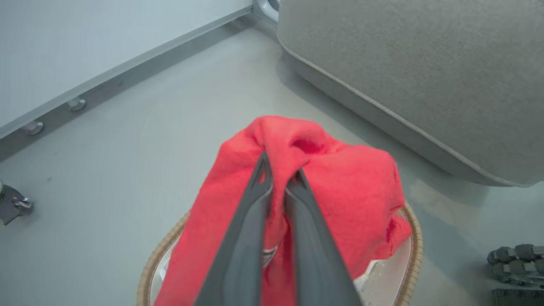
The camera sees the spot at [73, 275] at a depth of 32 cm.
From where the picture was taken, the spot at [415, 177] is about 44 cm away.
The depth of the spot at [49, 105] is 40 cm.
